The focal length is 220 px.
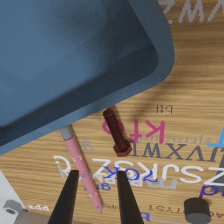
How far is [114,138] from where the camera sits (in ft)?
0.512

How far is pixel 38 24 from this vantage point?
116 mm

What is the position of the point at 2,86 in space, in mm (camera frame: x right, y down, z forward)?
(-75, -18, 148)

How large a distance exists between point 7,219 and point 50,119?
0.270 metres

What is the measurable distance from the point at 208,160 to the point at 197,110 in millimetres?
52

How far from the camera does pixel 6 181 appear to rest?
0.247 m

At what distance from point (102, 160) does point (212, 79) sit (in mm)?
110

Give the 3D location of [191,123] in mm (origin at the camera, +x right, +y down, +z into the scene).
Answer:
(53, 8, 149)

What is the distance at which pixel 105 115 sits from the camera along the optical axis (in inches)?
5.62

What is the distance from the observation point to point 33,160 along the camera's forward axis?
0.206 metres

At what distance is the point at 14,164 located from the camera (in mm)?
216

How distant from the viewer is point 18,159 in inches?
8.25

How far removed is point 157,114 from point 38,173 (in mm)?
141

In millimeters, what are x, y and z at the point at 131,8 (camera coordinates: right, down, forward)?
(9, -49, 105)

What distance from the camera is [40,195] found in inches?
9.84

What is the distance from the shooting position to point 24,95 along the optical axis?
15.0 cm
